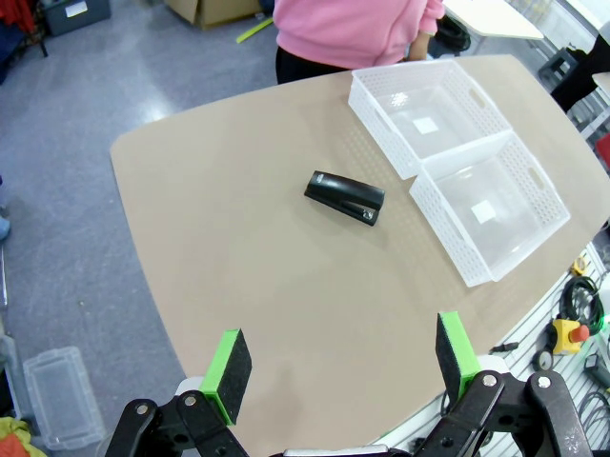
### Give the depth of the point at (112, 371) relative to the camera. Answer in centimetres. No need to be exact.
approximately 114 centimetres

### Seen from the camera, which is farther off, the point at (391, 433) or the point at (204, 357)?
the point at (391, 433)

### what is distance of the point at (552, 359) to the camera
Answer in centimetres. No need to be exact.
approximately 62 centimetres

